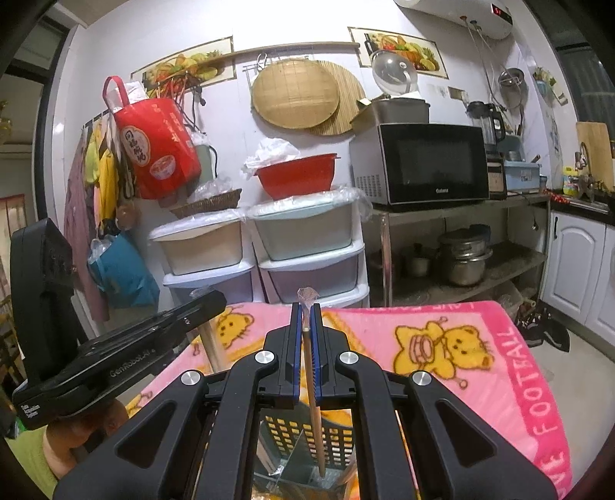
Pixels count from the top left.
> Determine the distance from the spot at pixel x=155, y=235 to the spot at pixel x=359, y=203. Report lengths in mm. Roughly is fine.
665
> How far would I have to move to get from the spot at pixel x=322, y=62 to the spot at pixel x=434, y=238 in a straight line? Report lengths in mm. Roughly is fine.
1021
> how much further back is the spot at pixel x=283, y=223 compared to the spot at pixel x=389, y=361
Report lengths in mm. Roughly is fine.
275
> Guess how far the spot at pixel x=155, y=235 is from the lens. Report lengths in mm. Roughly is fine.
657
